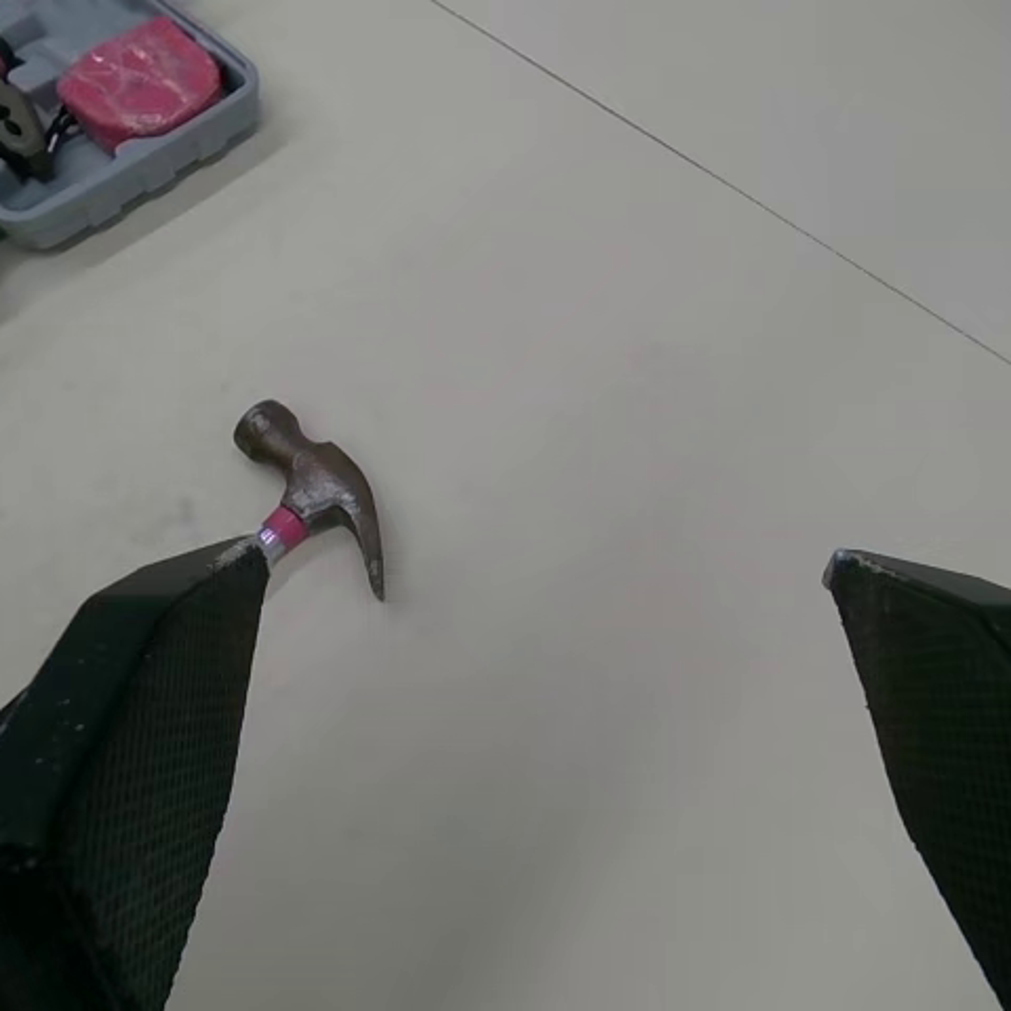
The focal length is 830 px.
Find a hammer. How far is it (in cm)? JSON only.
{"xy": [329, 493], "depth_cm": 25.6}
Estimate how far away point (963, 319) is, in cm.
32.0
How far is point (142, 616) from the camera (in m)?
0.070
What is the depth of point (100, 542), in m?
0.258
